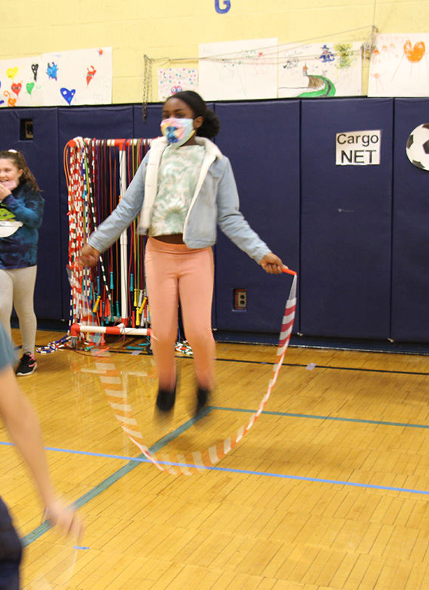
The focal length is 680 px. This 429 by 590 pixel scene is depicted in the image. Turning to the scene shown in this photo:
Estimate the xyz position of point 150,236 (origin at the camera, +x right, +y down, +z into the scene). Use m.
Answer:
(-0.29, -0.26, 3.06)

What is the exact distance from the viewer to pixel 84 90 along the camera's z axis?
5960 mm

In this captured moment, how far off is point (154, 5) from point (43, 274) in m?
2.50

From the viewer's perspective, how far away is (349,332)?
5497 millimetres

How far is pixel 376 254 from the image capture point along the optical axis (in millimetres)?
5344

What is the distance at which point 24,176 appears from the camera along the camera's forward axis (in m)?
4.53

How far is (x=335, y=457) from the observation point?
10.6 feet

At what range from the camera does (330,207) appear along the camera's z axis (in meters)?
5.41

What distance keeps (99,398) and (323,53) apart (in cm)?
319

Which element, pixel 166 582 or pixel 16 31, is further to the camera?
pixel 16 31

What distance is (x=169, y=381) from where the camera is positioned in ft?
10.2

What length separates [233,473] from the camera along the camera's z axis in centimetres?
305

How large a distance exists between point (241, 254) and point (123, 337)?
3.88 feet

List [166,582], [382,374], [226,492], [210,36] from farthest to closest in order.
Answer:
[210,36] > [382,374] > [226,492] > [166,582]

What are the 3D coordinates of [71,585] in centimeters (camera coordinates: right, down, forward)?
(-45, 92, 215)

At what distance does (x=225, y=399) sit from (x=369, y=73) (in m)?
2.81

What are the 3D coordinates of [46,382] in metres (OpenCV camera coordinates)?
(-1.13, 0.59, 4.58)

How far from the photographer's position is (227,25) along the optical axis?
557 centimetres

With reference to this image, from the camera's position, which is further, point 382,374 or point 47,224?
point 47,224

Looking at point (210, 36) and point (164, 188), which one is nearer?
point (164, 188)

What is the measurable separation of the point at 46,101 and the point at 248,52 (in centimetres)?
187

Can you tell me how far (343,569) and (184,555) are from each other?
532 millimetres

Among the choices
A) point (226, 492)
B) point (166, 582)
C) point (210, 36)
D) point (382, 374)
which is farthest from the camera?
point (210, 36)
